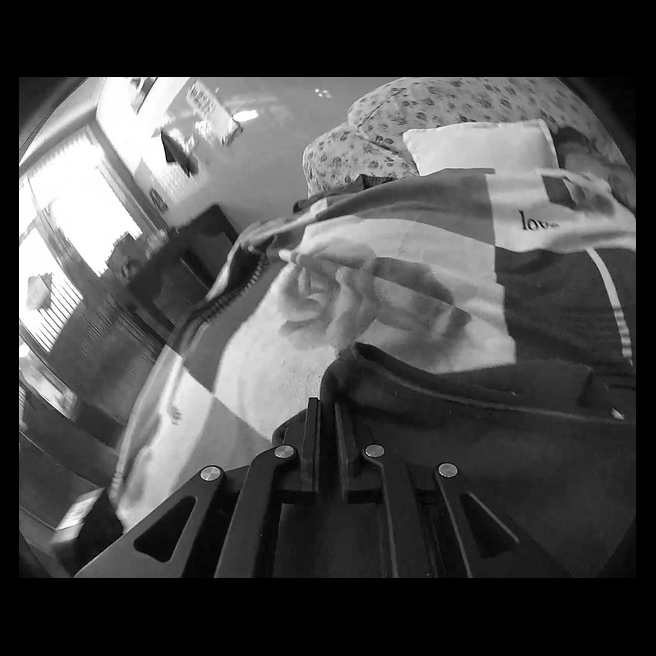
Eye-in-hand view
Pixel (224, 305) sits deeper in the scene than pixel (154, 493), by 6 inches.
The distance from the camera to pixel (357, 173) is 22 inches.
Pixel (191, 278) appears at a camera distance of 73 inches.
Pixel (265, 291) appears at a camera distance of 11 inches.
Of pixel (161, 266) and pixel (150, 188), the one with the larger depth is pixel (150, 188).
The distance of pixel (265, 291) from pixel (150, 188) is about 90 inches.
